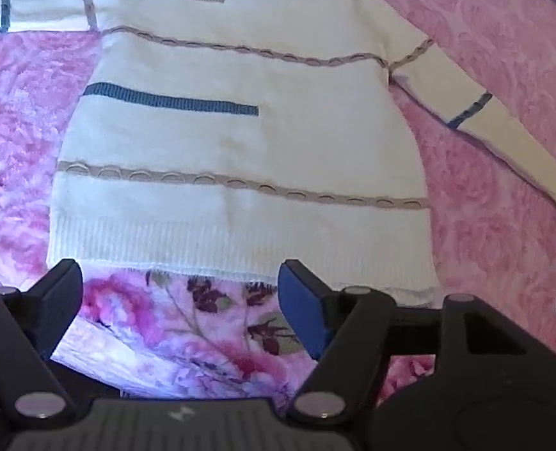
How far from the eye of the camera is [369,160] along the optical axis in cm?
58.8

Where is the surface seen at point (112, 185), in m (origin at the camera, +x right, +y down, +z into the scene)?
(-0.179, -0.042, 0.495)

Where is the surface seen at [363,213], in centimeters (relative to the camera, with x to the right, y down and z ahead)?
(9.9, -1.2, 55.3)

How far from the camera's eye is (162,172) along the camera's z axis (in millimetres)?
518

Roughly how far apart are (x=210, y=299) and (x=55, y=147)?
25.3 centimetres

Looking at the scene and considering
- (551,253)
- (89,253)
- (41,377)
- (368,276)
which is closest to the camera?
(41,377)

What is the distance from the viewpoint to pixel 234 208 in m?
0.518

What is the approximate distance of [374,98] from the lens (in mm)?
638

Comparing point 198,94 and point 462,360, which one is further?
point 198,94

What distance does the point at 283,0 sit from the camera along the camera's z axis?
0.695 m

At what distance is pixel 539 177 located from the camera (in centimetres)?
66.5

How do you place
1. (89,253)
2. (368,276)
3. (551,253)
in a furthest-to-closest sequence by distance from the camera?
1. (551,253)
2. (368,276)
3. (89,253)

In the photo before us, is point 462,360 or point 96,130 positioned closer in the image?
point 462,360

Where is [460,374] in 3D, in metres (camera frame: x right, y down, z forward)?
(0.031, 0.026, 0.074)

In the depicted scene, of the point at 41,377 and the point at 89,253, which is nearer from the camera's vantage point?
the point at 41,377

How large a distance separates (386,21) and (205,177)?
44.4 centimetres

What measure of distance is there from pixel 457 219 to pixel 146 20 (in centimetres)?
51.0

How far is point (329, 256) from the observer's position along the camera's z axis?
52.2 centimetres

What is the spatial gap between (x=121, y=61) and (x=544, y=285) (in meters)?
0.649

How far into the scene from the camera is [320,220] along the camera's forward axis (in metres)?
0.538

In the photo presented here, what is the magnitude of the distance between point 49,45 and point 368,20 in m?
0.498

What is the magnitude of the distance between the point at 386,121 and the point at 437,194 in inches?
4.72

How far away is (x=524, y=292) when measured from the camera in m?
0.573
